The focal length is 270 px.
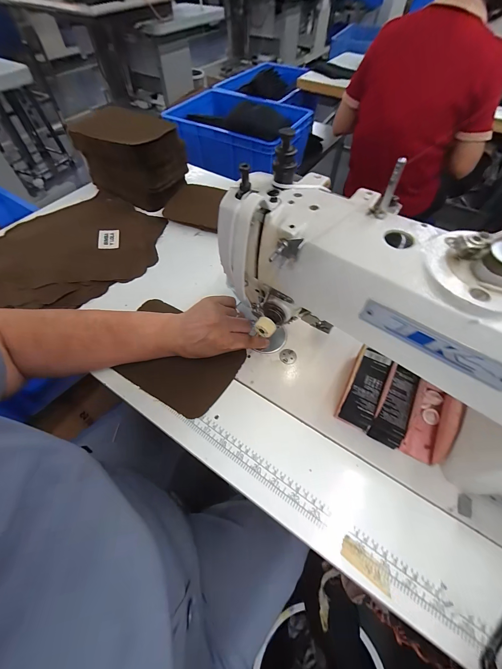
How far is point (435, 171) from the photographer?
2.840 feet

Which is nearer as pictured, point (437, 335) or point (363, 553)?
point (437, 335)

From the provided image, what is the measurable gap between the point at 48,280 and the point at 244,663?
0.63 m

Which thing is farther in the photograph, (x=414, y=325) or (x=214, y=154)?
(x=214, y=154)

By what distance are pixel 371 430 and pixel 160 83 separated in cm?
285.6

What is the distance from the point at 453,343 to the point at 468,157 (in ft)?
3.11

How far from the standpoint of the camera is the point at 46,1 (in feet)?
4.29

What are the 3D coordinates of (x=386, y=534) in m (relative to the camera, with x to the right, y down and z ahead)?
(0.141, 0.208, 0.283)

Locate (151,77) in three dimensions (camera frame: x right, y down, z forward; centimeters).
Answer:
(-73.3, -189.7, 201.1)

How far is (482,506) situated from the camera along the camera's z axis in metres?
0.29

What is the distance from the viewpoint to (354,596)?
1.237 feet

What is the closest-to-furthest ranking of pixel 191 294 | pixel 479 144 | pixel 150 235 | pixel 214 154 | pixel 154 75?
pixel 191 294 < pixel 150 235 < pixel 479 144 < pixel 214 154 < pixel 154 75

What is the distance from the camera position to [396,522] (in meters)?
0.29

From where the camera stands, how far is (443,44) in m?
0.73

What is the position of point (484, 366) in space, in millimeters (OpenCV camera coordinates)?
(156, 21, 182)

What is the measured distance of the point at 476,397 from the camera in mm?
211

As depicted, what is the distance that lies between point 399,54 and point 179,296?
0.98 metres

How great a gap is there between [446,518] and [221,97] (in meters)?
1.54

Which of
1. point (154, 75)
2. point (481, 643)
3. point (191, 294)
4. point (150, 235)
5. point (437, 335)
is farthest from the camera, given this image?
point (154, 75)

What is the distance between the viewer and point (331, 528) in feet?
0.93

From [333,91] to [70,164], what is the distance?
1852 mm

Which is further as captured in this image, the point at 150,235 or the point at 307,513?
the point at 150,235

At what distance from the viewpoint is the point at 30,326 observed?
1.087ft
